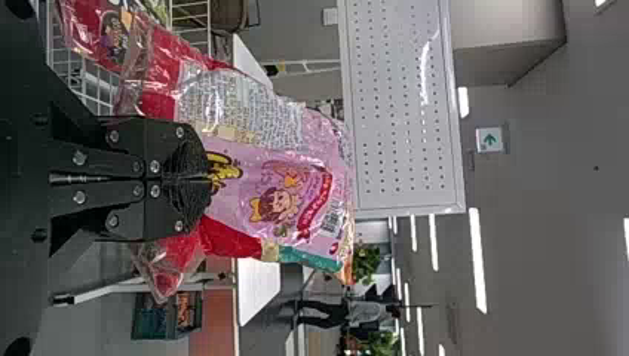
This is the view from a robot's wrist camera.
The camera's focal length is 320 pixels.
3D dist the spot at (x=420, y=88) to the spot at (x=549, y=122) - 238cm
3D dist the spot at (x=301, y=20) to the spot at (x=545, y=37) - 166cm
3D dist the spot at (x=312, y=27) to the spot at (x=574, y=146) - 196cm
sensor-to-spot at (x=301, y=20) distance - 237cm
depth of the spot at (x=549, y=122) - 236cm
